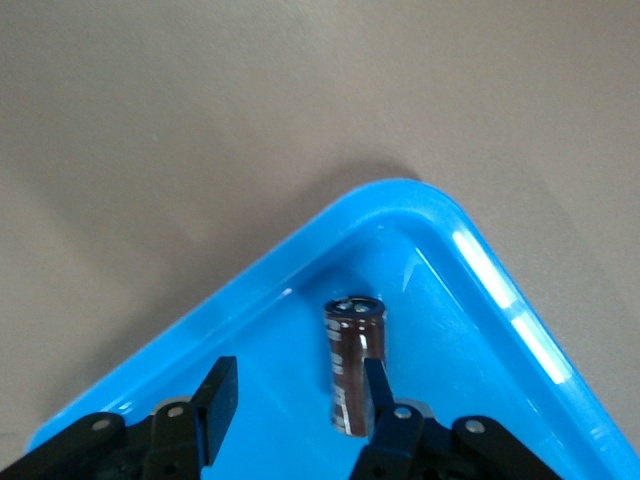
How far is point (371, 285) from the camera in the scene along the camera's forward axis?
0.20 m

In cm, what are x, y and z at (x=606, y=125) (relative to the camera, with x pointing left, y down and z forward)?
(-13.0, -5.5, 17.6)

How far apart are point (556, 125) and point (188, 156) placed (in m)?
0.18

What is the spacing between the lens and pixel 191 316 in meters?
0.17

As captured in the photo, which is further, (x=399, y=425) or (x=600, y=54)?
(x=600, y=54)

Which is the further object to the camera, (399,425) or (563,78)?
(563,78)

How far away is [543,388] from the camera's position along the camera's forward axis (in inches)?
7.00

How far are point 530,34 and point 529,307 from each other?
121 millimetres

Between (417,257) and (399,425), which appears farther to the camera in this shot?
(417,257)

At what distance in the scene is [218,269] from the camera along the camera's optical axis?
0.673ft

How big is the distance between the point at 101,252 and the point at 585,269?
251 millimetres

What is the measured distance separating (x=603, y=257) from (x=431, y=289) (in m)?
0.09

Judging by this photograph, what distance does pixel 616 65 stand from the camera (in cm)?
17.1

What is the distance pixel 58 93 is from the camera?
193mm

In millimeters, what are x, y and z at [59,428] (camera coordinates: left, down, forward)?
(132, 93, 193)

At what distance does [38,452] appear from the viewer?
3.75 inches

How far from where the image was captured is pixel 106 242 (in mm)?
207

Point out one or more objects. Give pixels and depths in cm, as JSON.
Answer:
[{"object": "blue tray", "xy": [480, 331], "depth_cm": 19.7}, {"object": "dark brown capacitor", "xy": [355, 363], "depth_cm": 17.4}]
